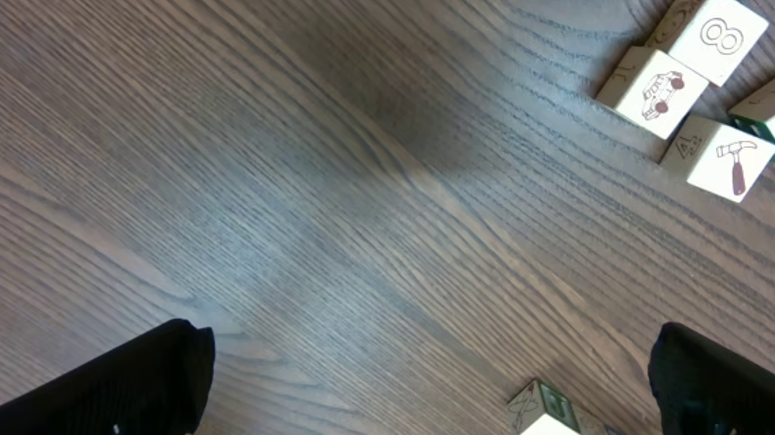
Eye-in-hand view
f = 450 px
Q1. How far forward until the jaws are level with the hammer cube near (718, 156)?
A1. Approx. 122 mm.

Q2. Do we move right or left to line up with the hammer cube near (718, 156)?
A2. Right.

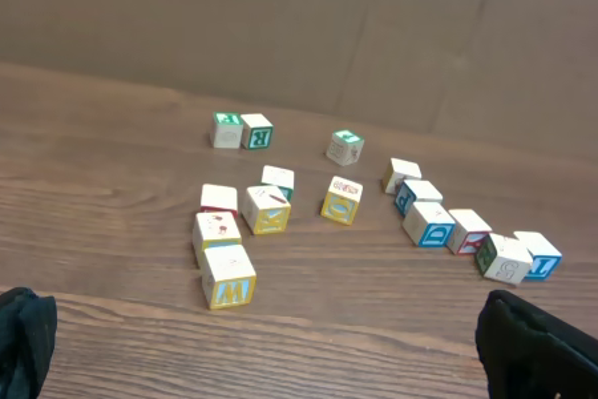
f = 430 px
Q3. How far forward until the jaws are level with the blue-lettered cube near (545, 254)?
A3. Approx. 229 mm.

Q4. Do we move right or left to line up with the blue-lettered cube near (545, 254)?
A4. Right.

